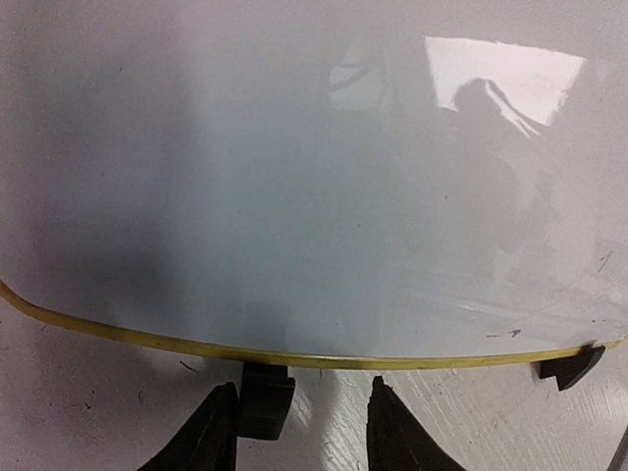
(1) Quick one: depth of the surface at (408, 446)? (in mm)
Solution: 59 mm
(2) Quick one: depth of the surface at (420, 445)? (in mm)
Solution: 59 mm
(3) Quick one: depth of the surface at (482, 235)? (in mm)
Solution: 141 mm
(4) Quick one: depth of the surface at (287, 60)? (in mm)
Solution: 129 mm
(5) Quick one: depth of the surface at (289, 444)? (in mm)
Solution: 102 mm
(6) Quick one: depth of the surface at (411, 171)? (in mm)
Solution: 138 mm
